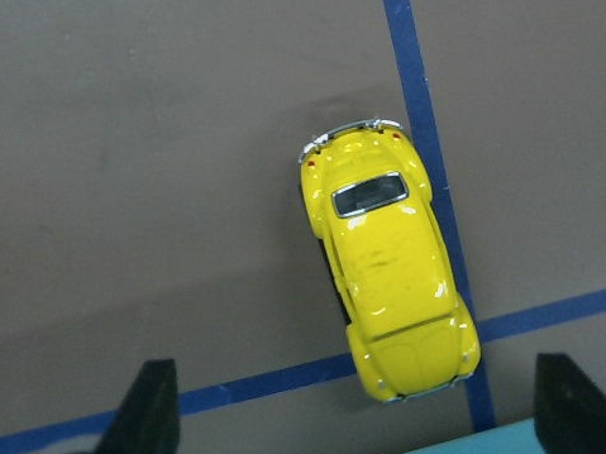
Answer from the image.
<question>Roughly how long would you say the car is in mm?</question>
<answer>Approximately 102 millimeters.</answer>
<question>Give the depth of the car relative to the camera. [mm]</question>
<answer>Approximately 203 millimeters.</answer>
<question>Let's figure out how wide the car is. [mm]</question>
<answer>Approximately 42 millimeters.</answer>
